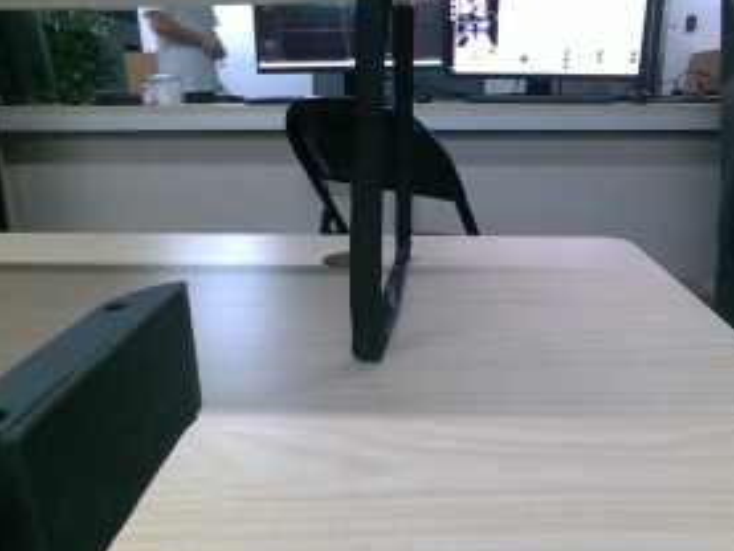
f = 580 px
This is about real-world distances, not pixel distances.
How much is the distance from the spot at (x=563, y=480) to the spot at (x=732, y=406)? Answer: 108 mm
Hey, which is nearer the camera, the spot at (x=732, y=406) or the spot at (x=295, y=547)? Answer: the spot at (x=295, y=547)
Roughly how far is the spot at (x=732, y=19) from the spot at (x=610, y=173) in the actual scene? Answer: 464 mm
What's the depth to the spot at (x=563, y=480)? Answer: 222 mm
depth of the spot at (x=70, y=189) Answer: 1753 mm
